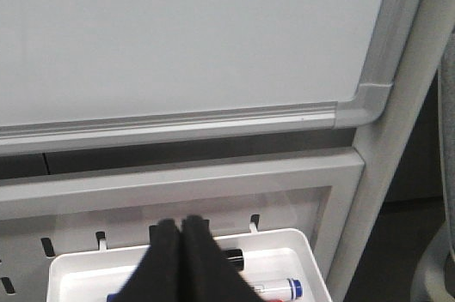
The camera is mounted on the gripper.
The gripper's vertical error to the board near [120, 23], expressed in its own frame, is 49 millimeters up.
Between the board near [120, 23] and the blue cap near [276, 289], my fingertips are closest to the board.
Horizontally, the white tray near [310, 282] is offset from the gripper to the right.
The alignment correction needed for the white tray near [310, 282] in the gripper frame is 97 millimeters to the right and 144 millimeters down.
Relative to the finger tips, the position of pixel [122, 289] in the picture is lower.
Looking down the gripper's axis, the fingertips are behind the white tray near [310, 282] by 159 millimeters.
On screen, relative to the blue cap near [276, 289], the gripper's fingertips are higher.
